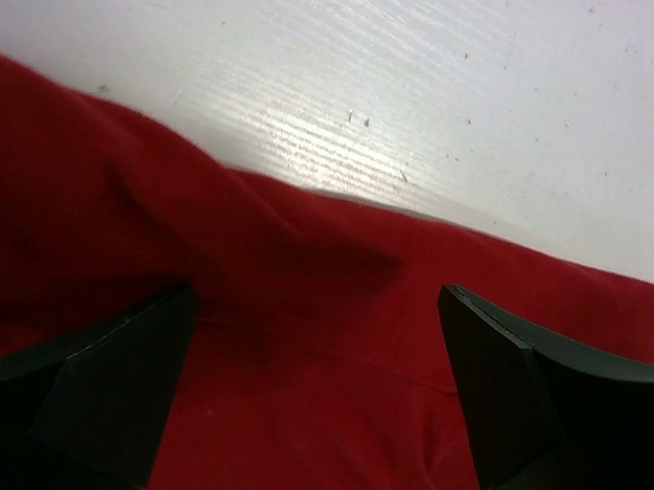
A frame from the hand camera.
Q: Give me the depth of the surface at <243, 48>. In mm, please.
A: The camera is 144 mm from the surface at <243, 48>.
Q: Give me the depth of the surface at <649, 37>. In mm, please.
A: The camera is 214 mm from the surface at <649, 37>.
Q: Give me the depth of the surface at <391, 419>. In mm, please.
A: The camera is 208 mm from the surface at <391, 419>.
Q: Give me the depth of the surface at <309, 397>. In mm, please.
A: The camera is 187 mm from the surface at <309, 397>.
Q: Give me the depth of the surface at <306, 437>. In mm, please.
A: The camera is 188 mm from the surface at <306, 437>.
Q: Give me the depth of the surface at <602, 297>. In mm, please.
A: The camera is 246 mm from the surface at <602, 297>.
